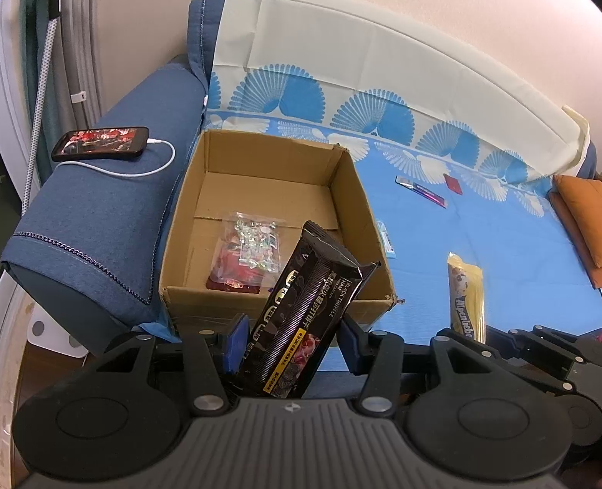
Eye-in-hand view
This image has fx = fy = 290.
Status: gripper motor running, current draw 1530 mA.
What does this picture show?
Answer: A black gripper holds a dark snack packet in front of an open cardboard box on a sofa with a blue and white cover, with a phone plugged into a white cable on the armrest.
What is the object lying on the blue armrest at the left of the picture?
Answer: It is a phone.
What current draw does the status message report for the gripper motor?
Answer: The reported current draw is 1530 mA.
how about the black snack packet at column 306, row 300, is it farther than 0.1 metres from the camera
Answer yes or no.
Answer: Yes.
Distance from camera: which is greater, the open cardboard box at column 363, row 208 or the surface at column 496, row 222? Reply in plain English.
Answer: The surface at column 496, row 222 is deeper.
